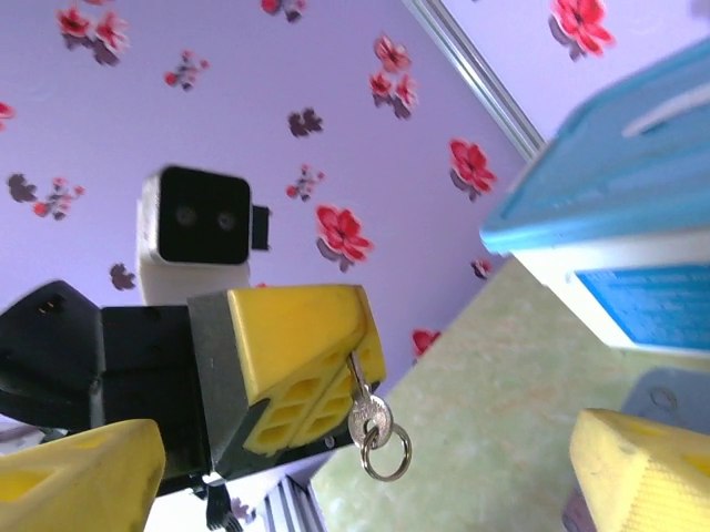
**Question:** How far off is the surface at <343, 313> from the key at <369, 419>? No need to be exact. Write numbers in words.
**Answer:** Three centimetres

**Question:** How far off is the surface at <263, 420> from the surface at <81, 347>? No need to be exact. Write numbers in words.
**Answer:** Thirteen centimetres

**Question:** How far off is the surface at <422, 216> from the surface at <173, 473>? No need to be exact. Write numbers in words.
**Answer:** Sixty-seven centimetres

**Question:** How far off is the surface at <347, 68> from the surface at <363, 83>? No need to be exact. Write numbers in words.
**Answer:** Four centimetres

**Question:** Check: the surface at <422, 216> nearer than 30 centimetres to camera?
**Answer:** No

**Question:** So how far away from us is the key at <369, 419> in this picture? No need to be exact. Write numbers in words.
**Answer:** Twelve centimetres

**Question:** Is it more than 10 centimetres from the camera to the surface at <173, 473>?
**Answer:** Yes

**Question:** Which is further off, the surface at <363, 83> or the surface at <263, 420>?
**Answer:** The surface at <363, 83>

